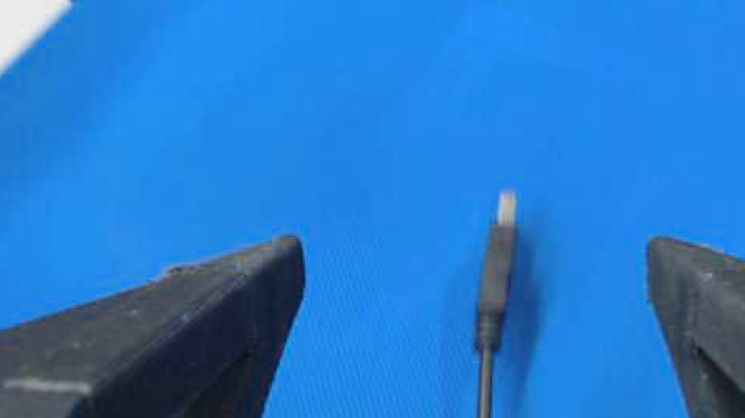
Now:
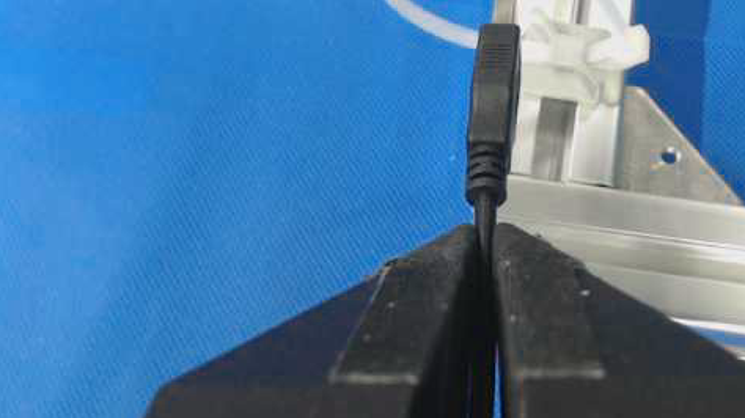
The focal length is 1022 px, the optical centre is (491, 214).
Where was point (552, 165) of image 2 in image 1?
out of view
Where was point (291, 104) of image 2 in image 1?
out of view
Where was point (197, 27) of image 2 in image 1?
out of view
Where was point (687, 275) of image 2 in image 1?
out of view
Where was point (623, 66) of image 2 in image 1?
out of view
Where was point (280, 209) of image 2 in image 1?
out of view
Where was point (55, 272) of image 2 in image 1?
out of view
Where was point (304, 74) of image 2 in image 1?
out of view
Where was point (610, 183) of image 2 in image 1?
out of view
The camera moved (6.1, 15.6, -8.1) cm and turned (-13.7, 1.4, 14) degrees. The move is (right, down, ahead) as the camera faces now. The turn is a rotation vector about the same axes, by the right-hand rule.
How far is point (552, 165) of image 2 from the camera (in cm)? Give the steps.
In image 1: out of view, so can't triangulate
Depth by eye ≈ 23.5 cm
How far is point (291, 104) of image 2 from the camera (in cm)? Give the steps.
In image 1: out of view, so can't triangulate
Depth by eye ≈ 27.0 cm
